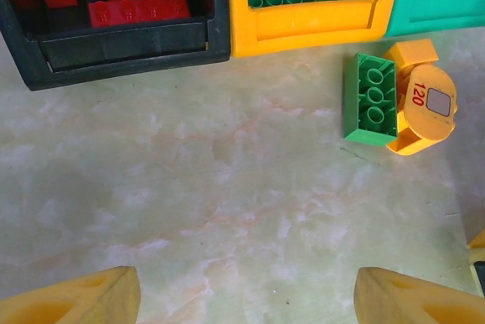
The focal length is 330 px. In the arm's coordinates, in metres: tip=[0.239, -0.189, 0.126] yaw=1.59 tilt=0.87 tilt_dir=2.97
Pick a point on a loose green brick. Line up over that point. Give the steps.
Loose green brick: pixel (370, 96)
Where the gripper would land: (205, 270)
Offset right in the image ≈ 0.116 m
Offset up in the image ≈ 0.125 m
Image right, in the arm's axes = (cos(yaw), sin(yaw)) = (cos(1.59), sin(1.59)) = (-0.019, 1.000)
Image up, in the arm's axes = (-sin(yaw), cos(yaw)) = (-1.000, -0.019)
Move = offset right × image right + offset up × image up = 0.116 × (-0.019, 1.000) + 0.125 × (-1.000, -0.019) = (-0.127, 0.114) m
Goal = tip + move = (0.239, -0.189) + (-0.127, 0.114) = (0.112, -0.075) m
Distance to move = √((-0.127)² + 0.114²) = 0.171 m
Lined up to begin with (within 0.02 m)? 0.171 ≥ 0.02, so no
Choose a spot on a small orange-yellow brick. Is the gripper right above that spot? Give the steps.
Small orange-yellow brick: pixel (411, 50)
Where the gripper would land: (205, 270)
Offset right in the image ≈ 0.143 m
Offset up in the image ≈ 0.156 m
Image right, in the arm's axes = (cos(yaw), sin(yaw)) = (cos(1.59), sin(1.59)) = (-0.019, 1.000)
Image up, in the arm's axes = (-sin(yaw), cos(yaw)) = (-1.000, -0.019)
Move = offset right × image right + offset up × image up = 0.143 × (-0.019, 1.000) + 0.156 × (-1.000, -0.019) = (-0.159, 0.140) m
Goal = tip + move = (0.239, -0.189) + (-0.159, 0.140) = (0.080, -0.049) m
Distance to move = √((-0.159)² + 0.140²) = 0.212 m
Lined up (within 0.02 m)? 0.212 ≥ 0.02, so no
